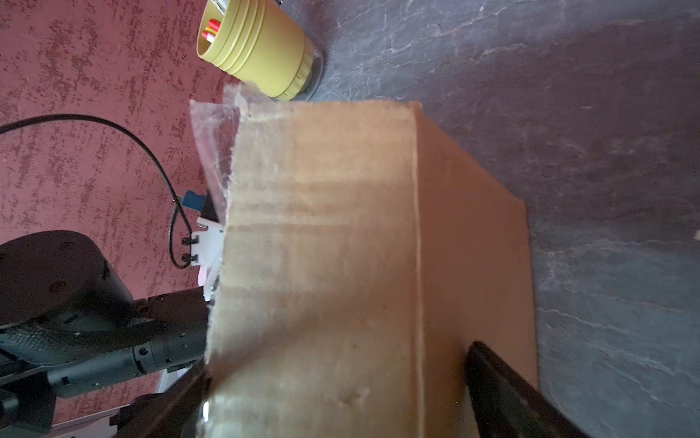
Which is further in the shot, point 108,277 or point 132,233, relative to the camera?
point 132,233

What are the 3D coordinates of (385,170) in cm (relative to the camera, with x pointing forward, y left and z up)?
(7.9, -1.1, 1.4)

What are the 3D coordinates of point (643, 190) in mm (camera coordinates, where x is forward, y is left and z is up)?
(166, -187, 17)

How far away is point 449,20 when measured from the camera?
27.6 cm

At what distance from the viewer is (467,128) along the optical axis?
0.802 ft

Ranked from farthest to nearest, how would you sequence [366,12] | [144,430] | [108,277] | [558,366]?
[366,12] → [558,366] → [108,277] → [144,430]

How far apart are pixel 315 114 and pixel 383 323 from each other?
6.5 cm

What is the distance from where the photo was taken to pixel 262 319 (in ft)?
0.256

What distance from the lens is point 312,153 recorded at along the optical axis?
0.274 ft

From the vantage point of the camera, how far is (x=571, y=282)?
7.16 inches

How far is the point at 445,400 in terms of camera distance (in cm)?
7.8

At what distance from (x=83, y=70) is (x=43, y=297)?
0.510 metres

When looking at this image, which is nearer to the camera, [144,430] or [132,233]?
[144,430]

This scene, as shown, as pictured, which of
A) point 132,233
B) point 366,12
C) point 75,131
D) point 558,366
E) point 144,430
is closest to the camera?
point 144,430

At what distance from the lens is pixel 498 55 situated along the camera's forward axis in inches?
9.30

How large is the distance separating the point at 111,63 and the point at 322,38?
389mm

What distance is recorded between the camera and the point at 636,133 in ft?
0.563

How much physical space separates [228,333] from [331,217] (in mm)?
47

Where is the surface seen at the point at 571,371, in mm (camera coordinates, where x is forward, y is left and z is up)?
(175, -148, -96)

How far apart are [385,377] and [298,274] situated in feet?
0.120

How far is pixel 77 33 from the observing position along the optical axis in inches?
16.23

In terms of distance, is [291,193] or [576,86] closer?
[291,193]

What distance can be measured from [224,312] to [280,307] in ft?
0.062
